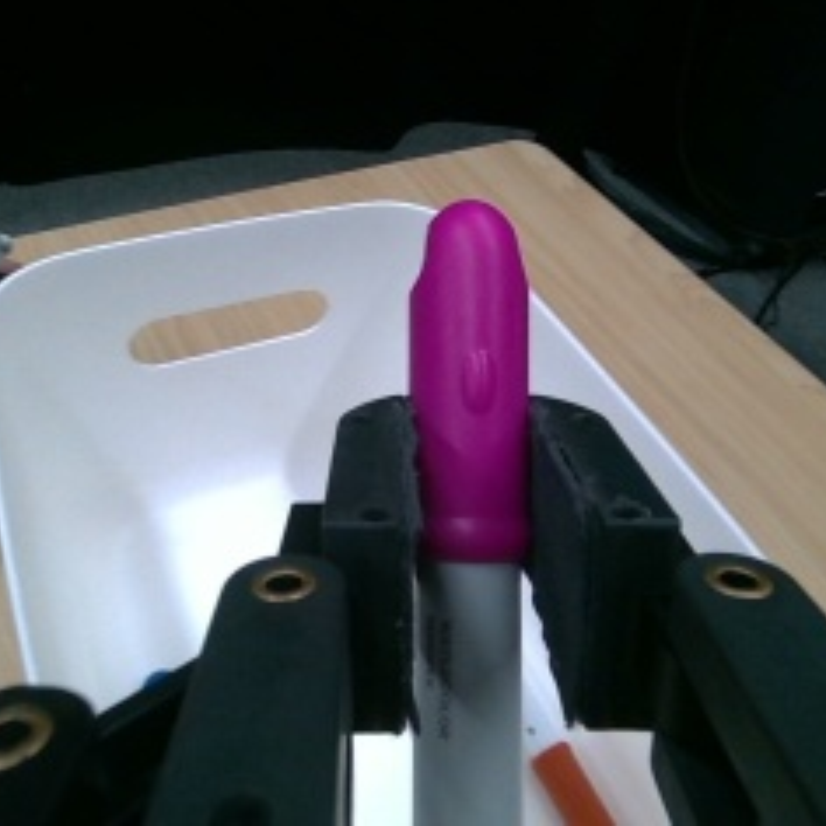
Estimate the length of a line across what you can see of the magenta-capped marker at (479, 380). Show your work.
True span ≈ 1.6 cm
Edges: (410, 382), (526, 380)
Span in the image = √((526 - 410)² + (382 - 380)²) = 116 px
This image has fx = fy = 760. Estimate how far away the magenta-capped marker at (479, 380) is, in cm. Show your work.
Distance from the camera = focal length · true span / span in the image = 760 · 1.6 / 116 = 10.5 cm
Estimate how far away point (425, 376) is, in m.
0.105
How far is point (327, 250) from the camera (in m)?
0.301
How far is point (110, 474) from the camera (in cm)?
32.3
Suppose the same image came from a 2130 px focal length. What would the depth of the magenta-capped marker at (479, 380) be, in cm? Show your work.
Distance from the camera = focal length · true span / span in the image = 2130 · 1.6 / 116 = 29.4 cm
